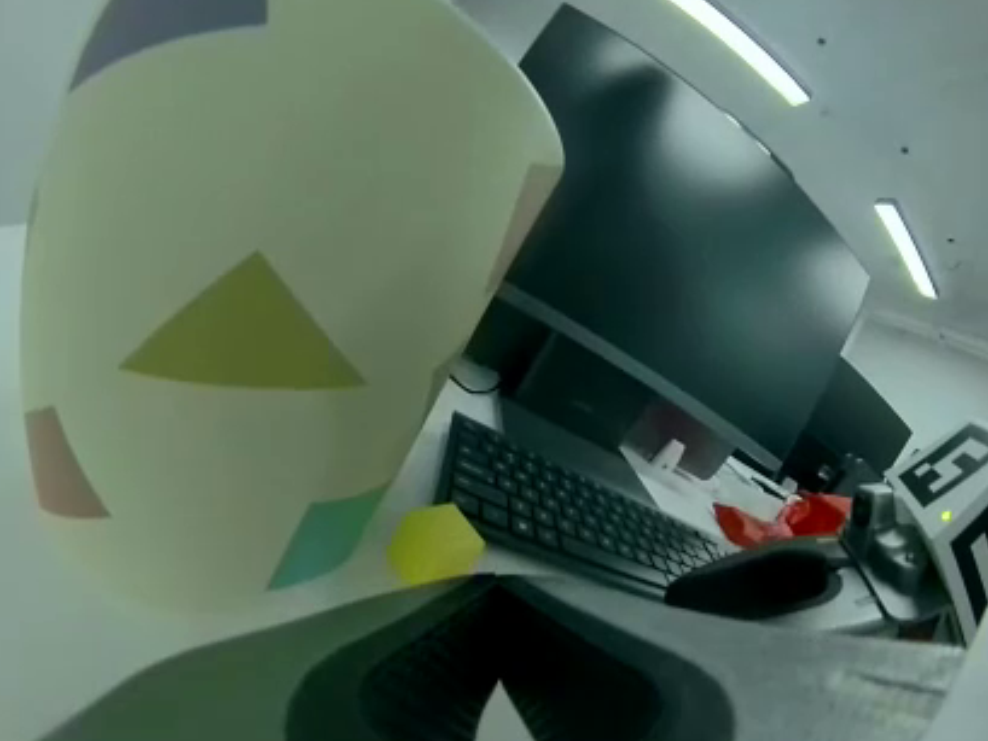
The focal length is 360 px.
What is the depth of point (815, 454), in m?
0.824
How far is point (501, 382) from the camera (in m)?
0.505
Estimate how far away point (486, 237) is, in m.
0.092
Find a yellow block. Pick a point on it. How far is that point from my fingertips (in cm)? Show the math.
Where the fingertips would meet: pixel (516, 561), depth: about 11.0 cm
Yellow block: pixel (431, 546), depth: about 14.9 cm
Ahead = object depth - fingertip depth = 14.9 - 11.0 = 3.9 cm
Right of the fingertips: about -3.4 cm
Down from the fingertips: about 1.3 cm
Distance = sqrt(ahead^2 + right^2 + down^2) = sqrt(3.9^2 + (-3.4)^2 + 1.3^2) = 5.3 cm
